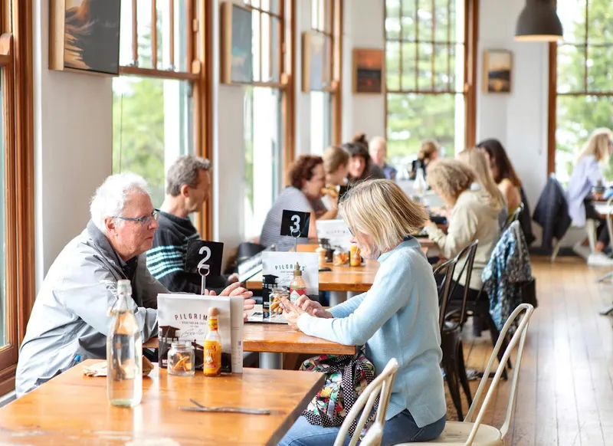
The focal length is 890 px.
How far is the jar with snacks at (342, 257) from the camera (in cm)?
446.1
